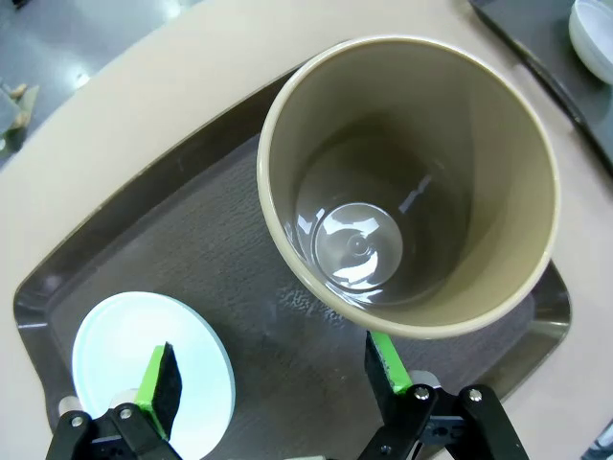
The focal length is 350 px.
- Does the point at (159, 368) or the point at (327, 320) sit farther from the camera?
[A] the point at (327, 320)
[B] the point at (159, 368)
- A
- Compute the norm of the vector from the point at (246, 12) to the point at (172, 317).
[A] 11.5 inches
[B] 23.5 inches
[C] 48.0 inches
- A
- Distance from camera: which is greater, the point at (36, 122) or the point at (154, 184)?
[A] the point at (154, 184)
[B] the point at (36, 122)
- B
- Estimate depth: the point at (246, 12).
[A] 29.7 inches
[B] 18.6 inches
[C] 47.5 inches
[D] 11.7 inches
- D
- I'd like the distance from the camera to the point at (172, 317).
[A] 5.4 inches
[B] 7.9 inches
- B
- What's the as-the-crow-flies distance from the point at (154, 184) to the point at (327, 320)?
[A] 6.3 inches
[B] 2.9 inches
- A
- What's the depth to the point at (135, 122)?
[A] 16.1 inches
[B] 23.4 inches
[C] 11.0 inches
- C
